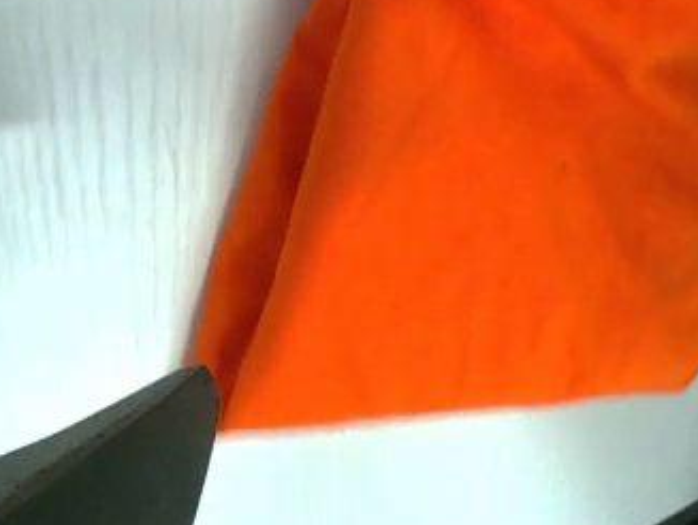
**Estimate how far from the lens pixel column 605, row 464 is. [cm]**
39.2 centimetres

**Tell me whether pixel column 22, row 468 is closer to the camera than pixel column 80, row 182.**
yes

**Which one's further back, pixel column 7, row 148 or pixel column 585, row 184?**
pixel column 585, row 184

